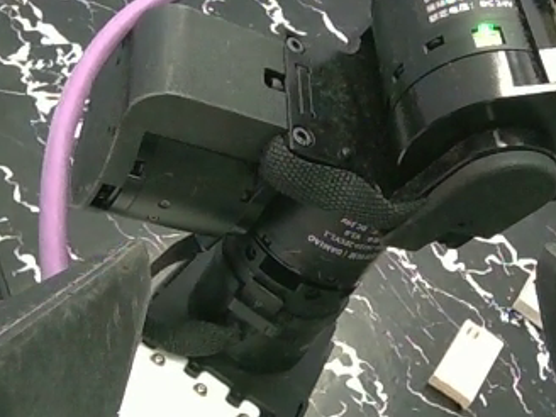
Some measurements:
> Roughly how far is the surface at (102, 175) from the surface at (261, 102) in the actual scene? A rough figure will do.
That's roughly 2 inches.
> So how far away from us is the surface at (261, 102) in this picture? A rough figure will do.
Looks like 8 inches.
> How much distance separates the camera from the surface at (441, 333)? A rough figure will do.
19 inches.
> The surface at (465, 21) is how far from the surface at (65, 277)? A rough figure will do.
Around 5 inches.
> The surface at (339, 383) or the surface at (102, 175), farther from camera?
That's the surface at (339, 383).
> What distance is there between the surface at (339, 383) and the surface at (441, 333)? A rough figure will do.
The distance is about 3 inches.
